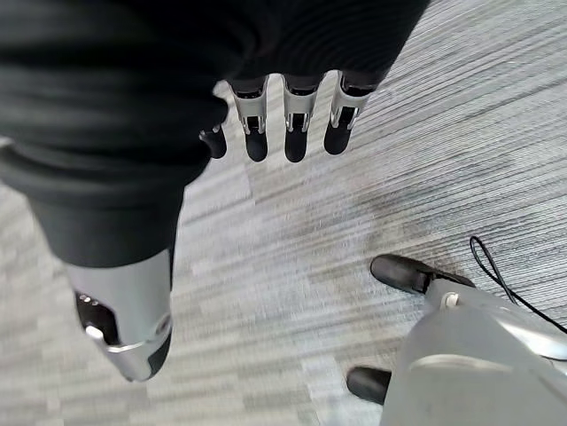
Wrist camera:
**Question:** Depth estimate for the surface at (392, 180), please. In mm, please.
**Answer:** 577

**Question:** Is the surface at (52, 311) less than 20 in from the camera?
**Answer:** no

